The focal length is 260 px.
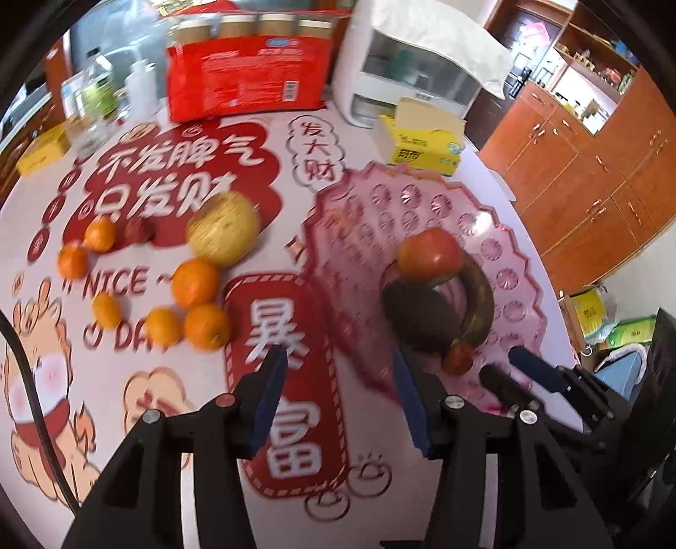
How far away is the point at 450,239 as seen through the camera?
23.7 centimetres

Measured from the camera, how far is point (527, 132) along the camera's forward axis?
48.87 inches

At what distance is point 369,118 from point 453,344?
15.98 inches

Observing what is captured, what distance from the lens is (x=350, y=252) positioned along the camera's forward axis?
0.245m

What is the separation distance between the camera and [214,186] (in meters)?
0.282

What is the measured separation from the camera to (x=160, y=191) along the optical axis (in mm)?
261

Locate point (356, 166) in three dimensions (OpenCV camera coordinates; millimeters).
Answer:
(30, -179, 358)

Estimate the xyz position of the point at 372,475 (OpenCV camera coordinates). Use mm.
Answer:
(32, 167, 184)

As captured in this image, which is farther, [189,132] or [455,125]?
[455,125]

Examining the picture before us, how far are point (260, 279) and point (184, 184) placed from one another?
175 millimetres

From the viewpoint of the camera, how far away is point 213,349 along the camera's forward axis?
186mm

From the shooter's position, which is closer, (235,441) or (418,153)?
(235,441)

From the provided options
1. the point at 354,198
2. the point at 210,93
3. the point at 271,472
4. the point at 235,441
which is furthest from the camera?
the point at 210,93

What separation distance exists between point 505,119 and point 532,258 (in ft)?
6.183

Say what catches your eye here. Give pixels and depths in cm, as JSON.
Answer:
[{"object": "yellow pear", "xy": [223, 230], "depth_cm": 19.8}, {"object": "white container", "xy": [405, 80], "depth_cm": 32.8}, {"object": "tabletop", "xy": [204, 376], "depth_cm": 19.1}, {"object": "red bag", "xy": [245, 80], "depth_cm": 30.5}, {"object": "pink tray", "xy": [422, 210], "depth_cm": 29.4}, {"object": "yellow tissue box", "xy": [422, 143], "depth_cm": 34.8}]

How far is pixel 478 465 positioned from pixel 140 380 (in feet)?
0.809

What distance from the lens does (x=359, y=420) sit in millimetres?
206

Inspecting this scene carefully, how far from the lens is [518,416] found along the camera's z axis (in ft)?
0.213
